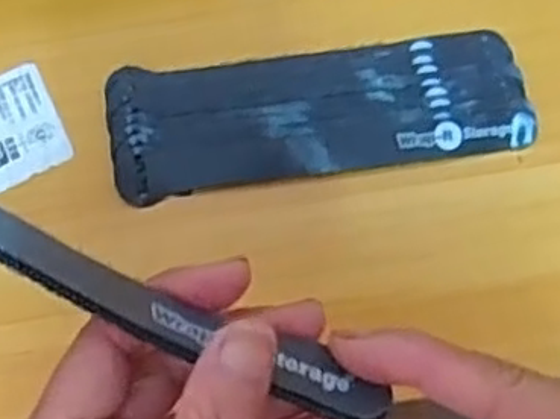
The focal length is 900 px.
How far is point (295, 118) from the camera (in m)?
0.43
